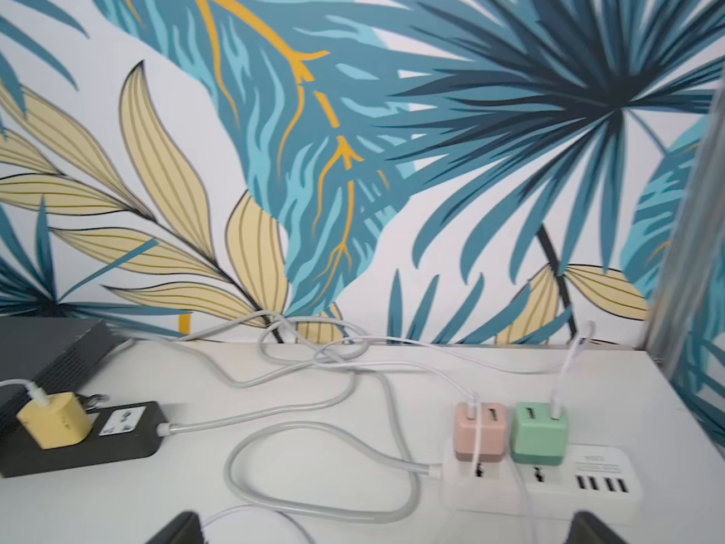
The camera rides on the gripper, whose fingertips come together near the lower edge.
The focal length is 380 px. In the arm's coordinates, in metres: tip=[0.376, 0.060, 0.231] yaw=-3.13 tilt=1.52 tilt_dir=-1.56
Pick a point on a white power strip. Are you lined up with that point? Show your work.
White power strip: pixel (581, 486)
Going straight down, the gripper lands: below the picture
Gap right in the picture ≈ 0.150 m
Gap up in the picture ≈ 0.148 m
Picture right, in the arm's axes = (cos(yaw), sin(yaw)) = (cos(-3.13), sin(-3.13)) = (-1.000, -0.012)
Picture up, in the arm's axes = (-sin(yaw), cos(yaw)) = (0.012, -1.000)
Move = gap right * picture right + gap up * picture up = 0.150 * (-1.000, -0.012) + 0.148 * (0.012, -1.000) = (-0.148, -0.150) m
Goal = tip + move = (0.376, 0.060) + (-0.148, -0.150) = (0.228, -0.090) m
Distance to move = sqrt((-0.148)^2 + (-0.150)^2) = 0.211 m
Lined up (within 0.02 m)? 0.211 >= 0.02, so no
